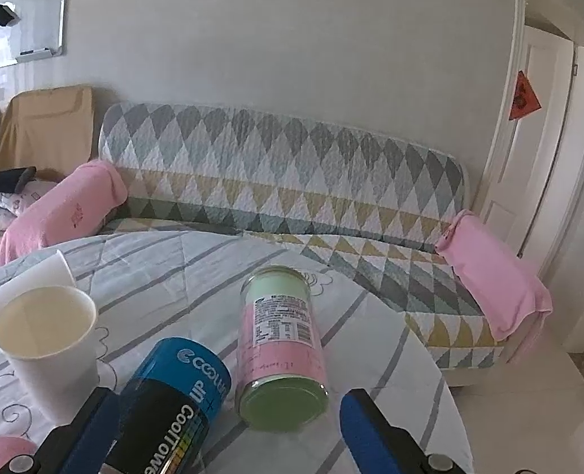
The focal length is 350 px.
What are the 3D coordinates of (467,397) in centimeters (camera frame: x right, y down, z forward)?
(78.9, 63.2, 125.0)

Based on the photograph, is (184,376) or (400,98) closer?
(184,376)

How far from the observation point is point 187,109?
4.249 ft

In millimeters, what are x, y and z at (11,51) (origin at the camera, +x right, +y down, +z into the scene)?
(-1201, -967, 1055)

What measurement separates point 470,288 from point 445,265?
0.172 meters

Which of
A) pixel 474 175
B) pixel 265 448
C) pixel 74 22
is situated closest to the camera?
pixel 265 448

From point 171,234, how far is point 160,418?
1.113 ft

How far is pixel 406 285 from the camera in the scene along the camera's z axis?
1178 mm

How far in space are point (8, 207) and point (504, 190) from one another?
2.997 metres

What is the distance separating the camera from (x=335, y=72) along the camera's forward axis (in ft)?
4.505

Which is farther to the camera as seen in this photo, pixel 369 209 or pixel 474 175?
pixel 474 175

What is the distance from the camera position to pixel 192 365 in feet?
0.664

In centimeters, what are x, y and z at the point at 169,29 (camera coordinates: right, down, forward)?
(-44.5, -88.9, 119.4)

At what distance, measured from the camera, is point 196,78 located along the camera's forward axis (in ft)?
4.288

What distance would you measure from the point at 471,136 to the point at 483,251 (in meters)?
0.661

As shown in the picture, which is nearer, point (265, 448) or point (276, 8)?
point (265, 448)

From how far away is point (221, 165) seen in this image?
1283 mm

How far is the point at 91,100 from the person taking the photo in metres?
1.209

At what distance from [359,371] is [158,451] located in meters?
0.204

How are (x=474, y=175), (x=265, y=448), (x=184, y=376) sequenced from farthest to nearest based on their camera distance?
(x=474, y=175), (x=265, y=448), (x=184, y=376)

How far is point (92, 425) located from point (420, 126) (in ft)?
5.586

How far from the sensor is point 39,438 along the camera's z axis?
0.166m

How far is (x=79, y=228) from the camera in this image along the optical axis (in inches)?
36.29
